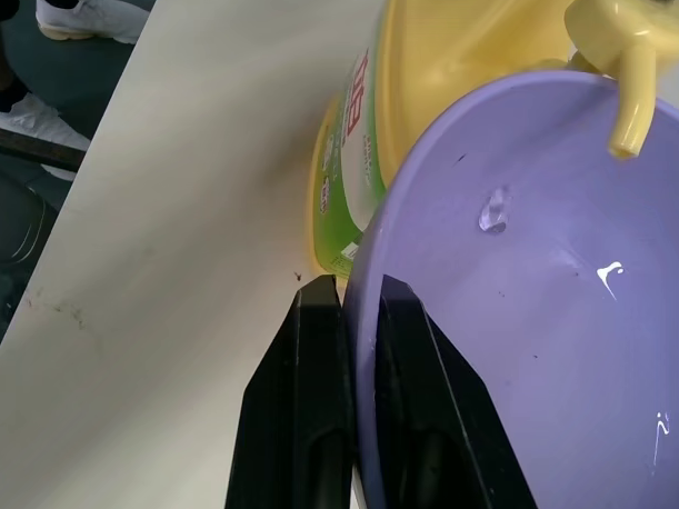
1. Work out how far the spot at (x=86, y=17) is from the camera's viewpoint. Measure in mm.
1019 mm.
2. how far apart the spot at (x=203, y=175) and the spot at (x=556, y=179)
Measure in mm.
204 mm.
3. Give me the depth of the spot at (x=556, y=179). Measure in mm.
133 mm.
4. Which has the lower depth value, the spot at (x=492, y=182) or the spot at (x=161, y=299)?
The spot at (x=492, y=182).
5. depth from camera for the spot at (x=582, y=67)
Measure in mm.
109 mm.
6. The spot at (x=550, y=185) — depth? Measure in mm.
134 mm.
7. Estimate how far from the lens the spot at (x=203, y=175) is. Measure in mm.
269 mm.
